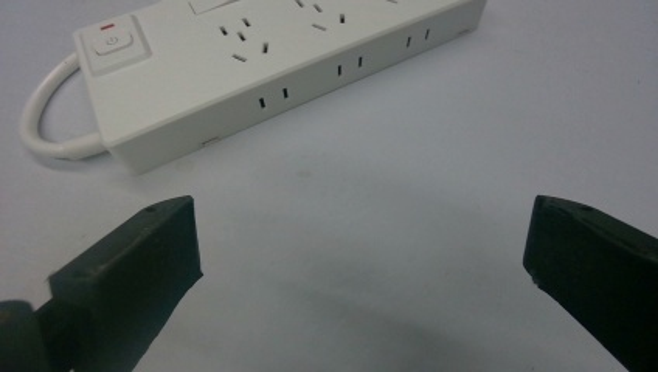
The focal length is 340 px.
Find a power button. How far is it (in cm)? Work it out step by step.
Position in the image: (115, 39)
Edge pixels: (93, 47), (129, 34)
Span in pixels = √((129 - 93)² + (47 - 34)²) = 38 px
Actual span ≈ 1.8 cm
Depth = focal length × actual span / span in pixels = 340 × 1.8 / 38 = 16.1 cm
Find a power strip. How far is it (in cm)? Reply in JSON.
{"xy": [197, 65], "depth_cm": 16.1}
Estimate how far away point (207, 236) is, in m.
0.14
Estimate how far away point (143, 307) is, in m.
0.07
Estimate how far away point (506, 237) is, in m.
0.14
